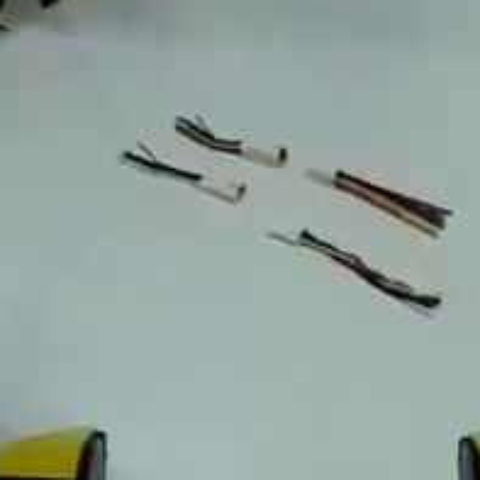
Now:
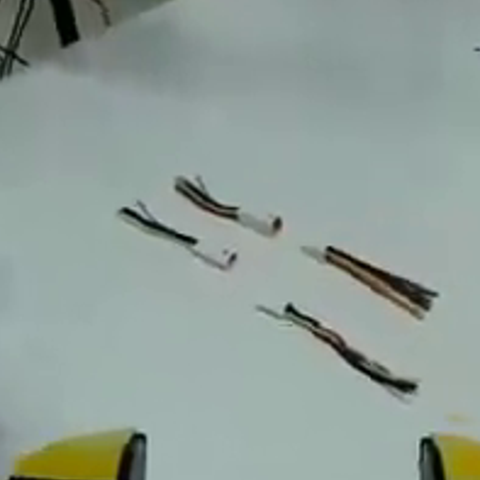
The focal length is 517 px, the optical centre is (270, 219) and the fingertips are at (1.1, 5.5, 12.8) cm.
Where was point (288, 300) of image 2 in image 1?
[303, 227]
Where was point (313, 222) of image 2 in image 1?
[317, 151]
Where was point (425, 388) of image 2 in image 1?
[447, 302]
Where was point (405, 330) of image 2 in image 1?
[421, 248]
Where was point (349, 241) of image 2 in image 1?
[356, 166]
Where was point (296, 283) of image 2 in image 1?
[308, 210]
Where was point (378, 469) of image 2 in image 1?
[400, 389]
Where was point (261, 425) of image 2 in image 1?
[285, 351]
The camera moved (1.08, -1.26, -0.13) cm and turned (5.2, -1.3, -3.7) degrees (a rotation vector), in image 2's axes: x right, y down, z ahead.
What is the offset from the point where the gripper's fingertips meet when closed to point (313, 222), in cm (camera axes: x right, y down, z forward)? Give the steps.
In image 1: (317, 151)
Lens distortion: too large to triangulate
Depth by eye ≈ 31.8 cm
Right of the camera = (x - centre x) * depth / focal length = (313 - 270) * 31.8 / 517 = 2.6 cm
Down from the camera = (y - centre y) * depth / focal length = (222 - 219) * 31.8 / 517 = 0.2 cm
Offset = (right, down, depth) - fingertips = (2.6, 0.2, 31.8) - (1.1, 5.5, 12.8) = (1.5, -5.3, 19.0) cm
Would closing now pinch that exact spot? no
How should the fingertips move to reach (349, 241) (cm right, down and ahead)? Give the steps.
In image 1: (356, 166)
Lens distortion: small
With the camera's turn undone = (356, 166) rotated by (-5.2, 1.3, 3.7) degrees = (369, 219)
Disparity in y = 219 - 241 = -22 px
Pixels from centre = 219 - 219 = 0 px
Depth = (focal length * move down - pixels from centre * move ahead) / disparity = (517 * (-1.26) - 0 * (-0.13)) / (-22) = (-651.42 - 0) / (-22) = -651.42 / (-22) = 29.6 cm
Right of the camera = (x - centre x) * depth / focal length = (349 - 270) * 29.6 / 517 = 4.5 cm
Down from the camera = (y - centre y) * depth / focal length = (241 - 219) * 29.6 / 517 = 1.3 cm
Offset = (right, down, depth) - fingertips = (4.5, 1.3, 29.6) - (1.1, 5.5, 12.8) = (3.4, -4.2, 16.8) cm
Would closing now pinch that exact spot? no
